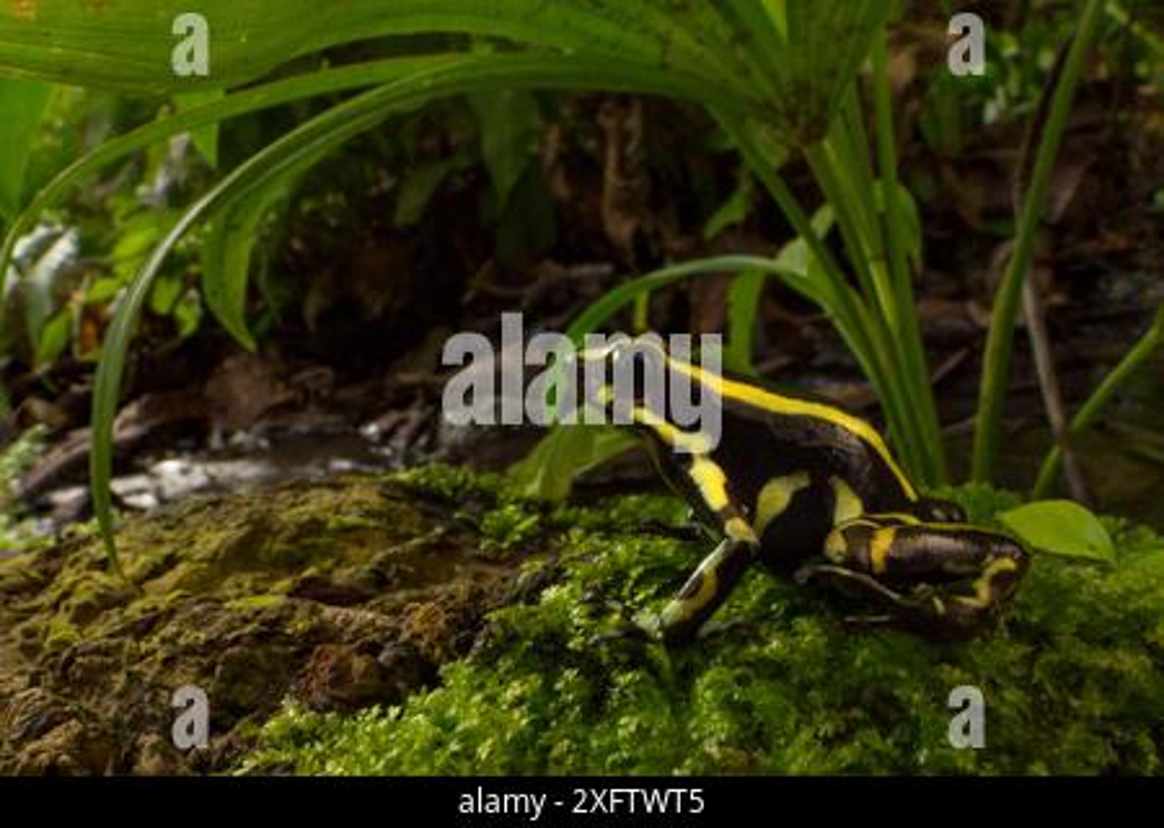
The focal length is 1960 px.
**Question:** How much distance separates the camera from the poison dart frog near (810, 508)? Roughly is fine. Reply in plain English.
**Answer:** Roughly 14 cm from the viewpoint.

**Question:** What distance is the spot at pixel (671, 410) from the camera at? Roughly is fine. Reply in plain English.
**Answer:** 14 cm.

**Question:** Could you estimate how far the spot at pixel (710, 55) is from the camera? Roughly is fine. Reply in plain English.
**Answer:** I'd say 16 cm.

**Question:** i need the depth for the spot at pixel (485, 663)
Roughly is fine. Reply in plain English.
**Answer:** Roughly 14 cm.

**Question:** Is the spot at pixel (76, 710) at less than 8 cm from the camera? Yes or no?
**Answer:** no

